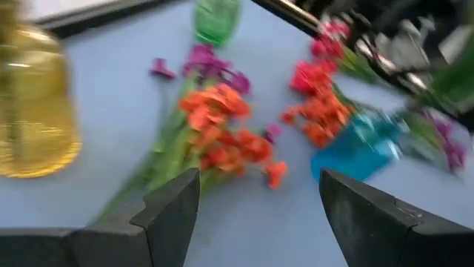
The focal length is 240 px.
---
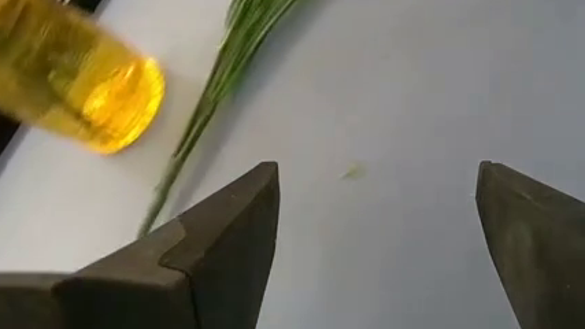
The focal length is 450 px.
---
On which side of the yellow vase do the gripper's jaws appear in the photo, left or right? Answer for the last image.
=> Right.
